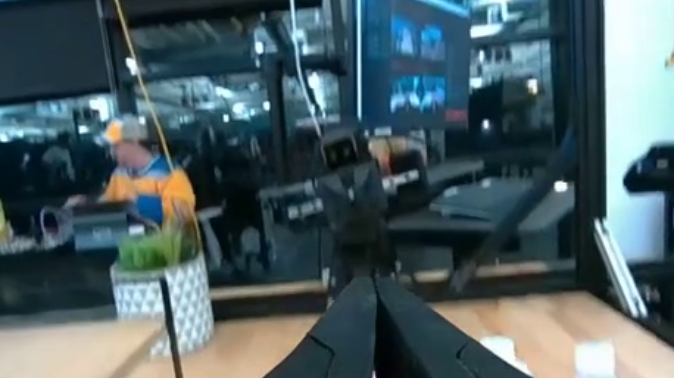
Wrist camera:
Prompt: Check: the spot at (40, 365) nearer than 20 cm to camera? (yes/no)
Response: No

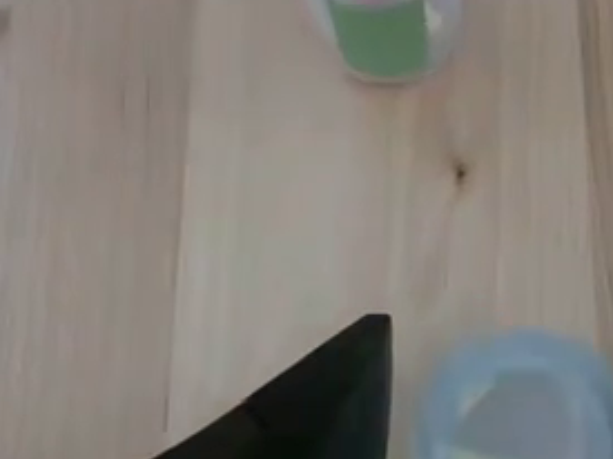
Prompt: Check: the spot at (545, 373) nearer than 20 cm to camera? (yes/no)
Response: Yes

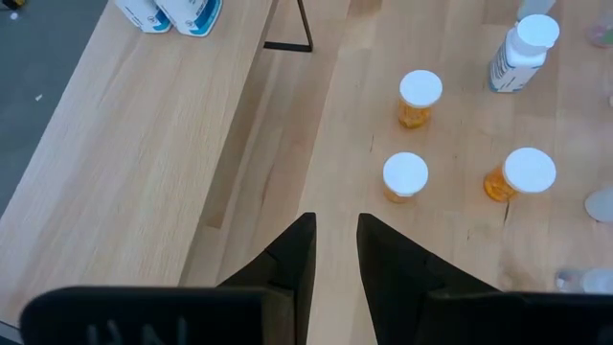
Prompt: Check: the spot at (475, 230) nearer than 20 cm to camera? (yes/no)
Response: No

